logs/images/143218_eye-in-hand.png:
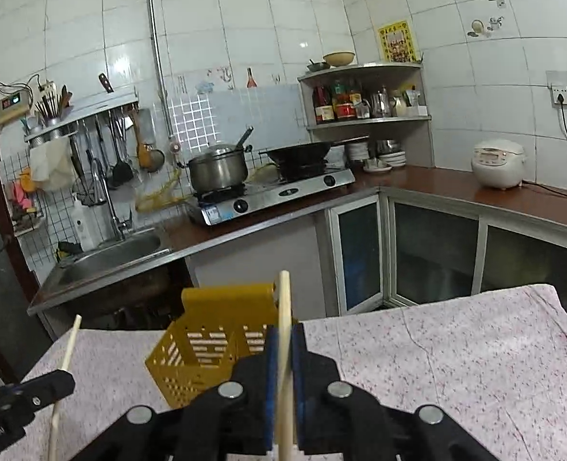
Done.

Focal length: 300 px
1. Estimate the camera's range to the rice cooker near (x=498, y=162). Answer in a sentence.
The rice cooker near (x=498, y=162) appears at a camera distance of 94 cm.
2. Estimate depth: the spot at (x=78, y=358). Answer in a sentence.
Relative to the camera, the spot at (x=78, y=358) sits at a depth of 44 cm.
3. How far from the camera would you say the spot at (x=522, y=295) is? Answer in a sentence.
The spot at (x=522, y=295) lies at roughly 40 cm from the camera.
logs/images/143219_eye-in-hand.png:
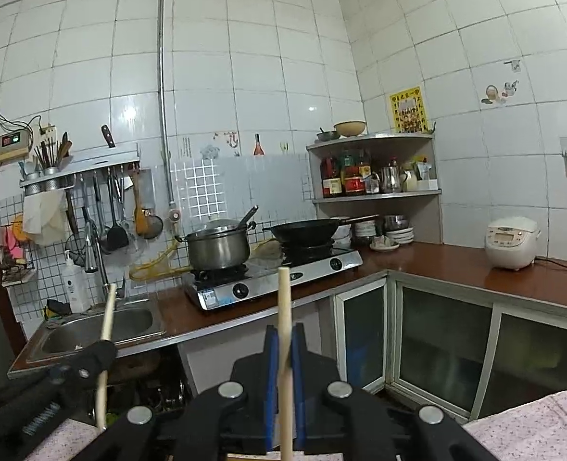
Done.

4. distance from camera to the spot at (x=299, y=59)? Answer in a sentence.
The spot at (x=299, y=59) is at a depth of 167 cm.
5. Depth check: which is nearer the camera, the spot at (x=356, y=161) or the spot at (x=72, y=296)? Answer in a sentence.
Of the spot at (x=72, y=296) and the spot at (x=356, y=161), the one nearer the lens is the spot at (x=72, y=296).
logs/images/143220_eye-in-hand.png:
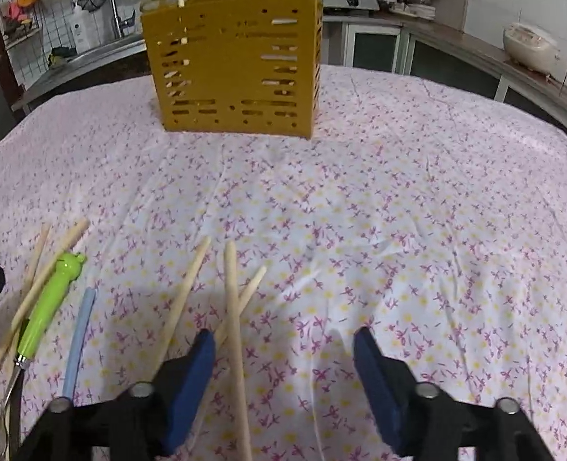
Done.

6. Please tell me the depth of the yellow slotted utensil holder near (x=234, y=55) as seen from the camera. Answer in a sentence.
The depth of the yellow slotted utensil holder near (x=234, y=55) is 21 cm.
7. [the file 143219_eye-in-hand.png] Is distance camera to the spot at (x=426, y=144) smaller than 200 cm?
yes
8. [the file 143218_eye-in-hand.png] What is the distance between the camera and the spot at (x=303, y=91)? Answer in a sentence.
From where the picture was taken, the spot at (x=303, y=91) is about 169 cm away.
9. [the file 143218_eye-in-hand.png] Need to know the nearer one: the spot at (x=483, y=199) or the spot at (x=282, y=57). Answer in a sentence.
Comparing how far the spot at (x=483, y=199) and the spot at (x=282, y=57) are from the camera, the nearer is the spot at (x=483, y=199).
